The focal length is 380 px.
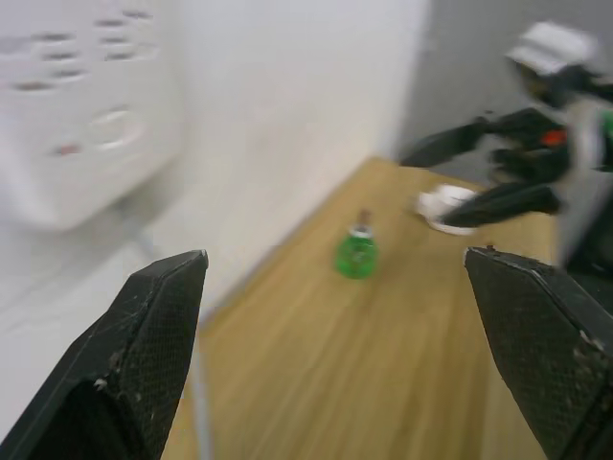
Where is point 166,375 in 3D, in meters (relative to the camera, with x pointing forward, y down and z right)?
(0.073, 0.029, -0.027)

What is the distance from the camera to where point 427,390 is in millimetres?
302

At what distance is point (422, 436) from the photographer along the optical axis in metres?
0.272

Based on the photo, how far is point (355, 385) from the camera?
0.303 meters

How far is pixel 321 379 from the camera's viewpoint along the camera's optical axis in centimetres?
30.6

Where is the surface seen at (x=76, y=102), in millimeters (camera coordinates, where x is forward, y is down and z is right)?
(148, -50, -91)

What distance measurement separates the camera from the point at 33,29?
0.415 ft

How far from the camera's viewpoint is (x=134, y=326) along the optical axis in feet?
0.212

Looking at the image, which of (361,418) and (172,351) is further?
(361,418)

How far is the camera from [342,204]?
52.3 cm

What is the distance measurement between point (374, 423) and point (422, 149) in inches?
8.24

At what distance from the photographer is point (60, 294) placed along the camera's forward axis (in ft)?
0.650

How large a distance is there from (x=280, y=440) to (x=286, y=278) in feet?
0.548

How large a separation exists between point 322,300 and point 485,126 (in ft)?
0.697

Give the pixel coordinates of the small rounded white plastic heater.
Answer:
[445, 206]

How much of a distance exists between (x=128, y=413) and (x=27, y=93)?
125 millimetres

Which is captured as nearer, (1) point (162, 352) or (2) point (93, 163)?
(1) point (162, 352)
